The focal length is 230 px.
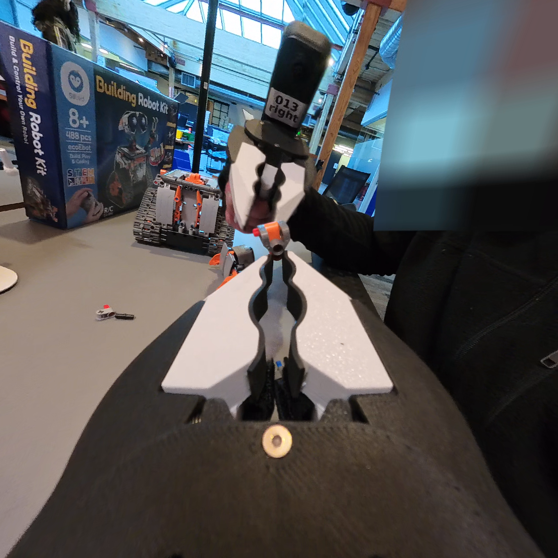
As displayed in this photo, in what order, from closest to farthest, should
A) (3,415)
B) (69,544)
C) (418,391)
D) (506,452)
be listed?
(69,544)
(418,391)
(3,415)
(506,452)

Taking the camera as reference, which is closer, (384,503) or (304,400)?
(384,503)

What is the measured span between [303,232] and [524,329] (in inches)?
11.89

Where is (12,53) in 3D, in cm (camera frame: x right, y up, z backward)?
(-29.4, 25.0, -25.9)

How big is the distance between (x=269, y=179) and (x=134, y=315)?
0.670 ft

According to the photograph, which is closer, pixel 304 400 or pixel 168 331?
pixel 168 331

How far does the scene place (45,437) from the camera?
14.6cm

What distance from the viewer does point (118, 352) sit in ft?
0.684

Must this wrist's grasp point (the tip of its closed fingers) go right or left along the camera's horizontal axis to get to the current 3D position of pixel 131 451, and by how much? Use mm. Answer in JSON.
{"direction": "left", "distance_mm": 32}

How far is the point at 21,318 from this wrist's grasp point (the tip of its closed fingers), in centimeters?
24.4

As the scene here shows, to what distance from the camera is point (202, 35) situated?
16.029 feet

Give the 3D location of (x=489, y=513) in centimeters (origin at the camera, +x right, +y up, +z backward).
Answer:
(3.9, -4.3, -4.3)

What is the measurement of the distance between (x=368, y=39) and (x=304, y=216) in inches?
170.93

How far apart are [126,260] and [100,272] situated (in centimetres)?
4.3

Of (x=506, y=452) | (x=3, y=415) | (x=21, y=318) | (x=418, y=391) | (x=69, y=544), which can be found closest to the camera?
(x=69, y=544)

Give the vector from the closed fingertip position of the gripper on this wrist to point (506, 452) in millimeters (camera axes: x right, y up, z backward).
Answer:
(168, -144, -21)

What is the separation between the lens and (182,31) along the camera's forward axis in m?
4.892

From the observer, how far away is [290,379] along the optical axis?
0.080 meters

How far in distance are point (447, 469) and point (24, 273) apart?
0.382 meters

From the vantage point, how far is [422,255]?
33.6 centimetres

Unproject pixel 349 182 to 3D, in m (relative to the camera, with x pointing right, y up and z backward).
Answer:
(0.771, 1.053, -2.550)

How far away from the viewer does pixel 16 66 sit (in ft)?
0.866

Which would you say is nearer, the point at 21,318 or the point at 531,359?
the point at 531,359

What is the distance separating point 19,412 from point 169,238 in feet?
0.910

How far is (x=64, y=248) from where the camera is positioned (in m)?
0.320

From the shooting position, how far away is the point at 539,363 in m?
0.175

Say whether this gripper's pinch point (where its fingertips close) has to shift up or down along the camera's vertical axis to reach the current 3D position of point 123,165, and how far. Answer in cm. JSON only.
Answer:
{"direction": "up", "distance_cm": 19.2}
